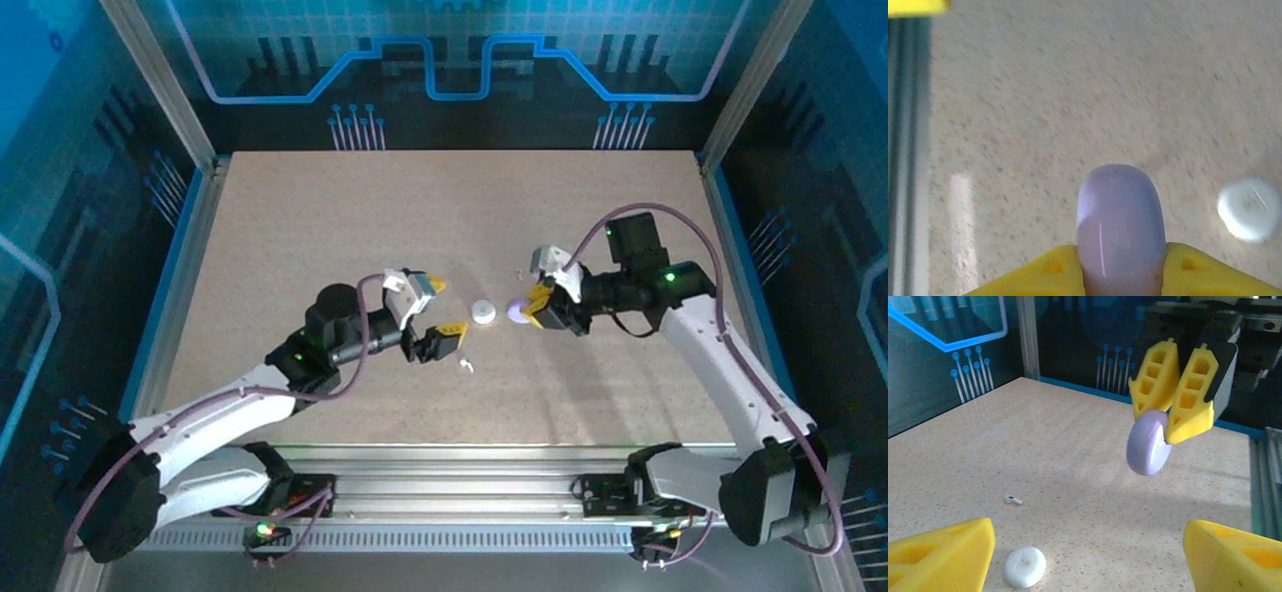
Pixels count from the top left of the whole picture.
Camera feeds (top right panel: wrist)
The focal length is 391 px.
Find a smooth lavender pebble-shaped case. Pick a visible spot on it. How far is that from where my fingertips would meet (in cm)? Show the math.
Where the fingertips would meet: at (1124, 268), depth ≈ 9.3 cm
Smooth lavender pebble-shaped case: at (1118, 210), depth ≈ 8.5 cm
Ahead = object depth - fingertip depth = 8.5 - 9.3 = -0.8 cm
Right of the fingertips ≈ -0.1 cm
Down from the fingertips ≈ -1.6 cm
Distance = √(ahead² + right² + down²) = √((-0.8)² + (-0.1)² + (-1.6)²) = 1.8 cm
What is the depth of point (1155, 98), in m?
0.373
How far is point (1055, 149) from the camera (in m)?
0.351
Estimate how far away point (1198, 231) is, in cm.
30.9
